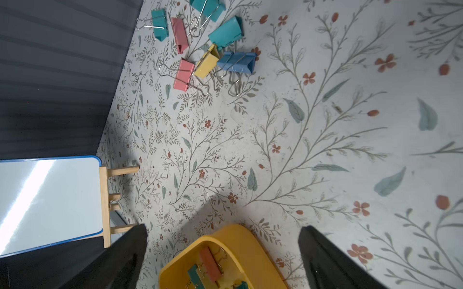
Operator: If the pink binder clip at (177, 22) slid a bit leftward in the camera's view, would the room between it and the gripper become larger or smaller?
Robot: larger
Operator: If the gripper sweeps from the far right of the camera view to the far left, does it pass the pink binder clip at (177, 22) after or before passing its current position?
Robot: after
